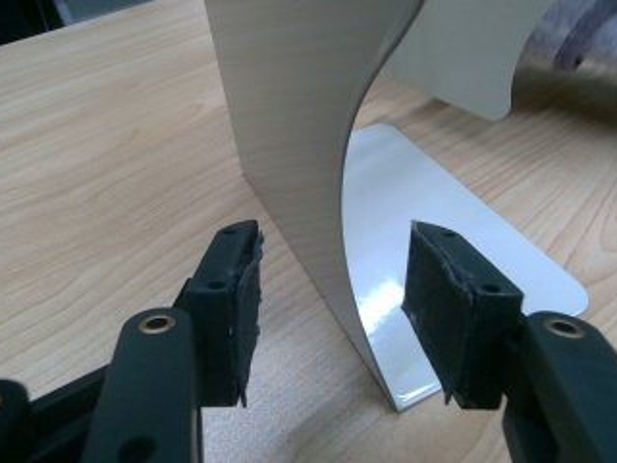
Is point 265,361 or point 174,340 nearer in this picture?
point 174,340

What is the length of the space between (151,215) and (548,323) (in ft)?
0.56

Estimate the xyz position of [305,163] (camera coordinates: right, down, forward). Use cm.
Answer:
(-0.1, -2.0, 12.6)

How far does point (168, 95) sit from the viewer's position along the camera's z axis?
0.28m

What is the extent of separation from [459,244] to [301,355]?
73 mm

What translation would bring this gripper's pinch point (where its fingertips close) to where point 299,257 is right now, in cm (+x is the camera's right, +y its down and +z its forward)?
(-0.9, 0.3, 5.3)

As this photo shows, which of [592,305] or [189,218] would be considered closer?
[592,305]

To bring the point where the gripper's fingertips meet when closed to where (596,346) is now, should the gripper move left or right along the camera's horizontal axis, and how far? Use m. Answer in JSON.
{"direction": "right", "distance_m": 0.038}

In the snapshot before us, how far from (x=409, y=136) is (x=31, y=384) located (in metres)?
0.20

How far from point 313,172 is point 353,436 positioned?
7.8 centimetres

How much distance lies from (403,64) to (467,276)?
8.43 inches

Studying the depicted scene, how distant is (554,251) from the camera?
0.17 m

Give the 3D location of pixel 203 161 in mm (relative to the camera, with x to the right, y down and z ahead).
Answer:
(-57, -38, 224)

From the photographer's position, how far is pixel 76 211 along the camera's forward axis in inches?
7.90

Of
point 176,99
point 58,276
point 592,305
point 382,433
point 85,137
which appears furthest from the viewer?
point 176,99

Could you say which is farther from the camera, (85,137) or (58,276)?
(85,137)

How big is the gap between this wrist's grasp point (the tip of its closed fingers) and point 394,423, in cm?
5.4

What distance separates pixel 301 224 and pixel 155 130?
0.480 feet

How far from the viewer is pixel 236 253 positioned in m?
0.09

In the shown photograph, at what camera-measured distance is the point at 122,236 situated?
18.7cm

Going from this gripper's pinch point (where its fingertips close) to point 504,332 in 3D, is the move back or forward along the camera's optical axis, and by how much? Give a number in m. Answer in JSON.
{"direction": "back", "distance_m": 0.040}

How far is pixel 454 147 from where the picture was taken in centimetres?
21.8

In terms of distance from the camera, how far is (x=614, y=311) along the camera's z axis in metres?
0.15

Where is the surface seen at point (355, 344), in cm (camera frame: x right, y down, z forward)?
(1.5, 3.7, 13.9)

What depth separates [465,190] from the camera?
0.638ft

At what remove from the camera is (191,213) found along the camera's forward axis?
0.19 m

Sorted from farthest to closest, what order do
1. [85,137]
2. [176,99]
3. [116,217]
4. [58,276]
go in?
[176,99], [85,137], [116,217], [58,276]
